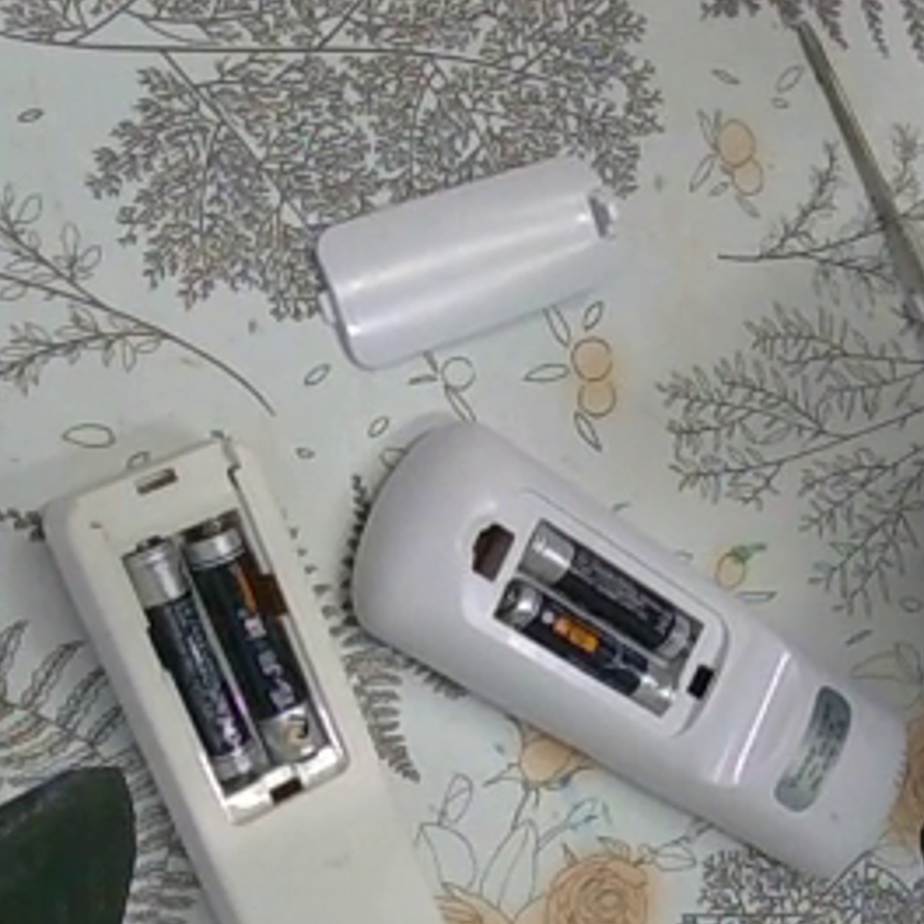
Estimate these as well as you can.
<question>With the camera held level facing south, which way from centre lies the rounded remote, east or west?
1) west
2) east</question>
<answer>1) west</answer>
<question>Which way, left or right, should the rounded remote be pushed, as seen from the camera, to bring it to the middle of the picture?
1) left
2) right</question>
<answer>1) left</answer>
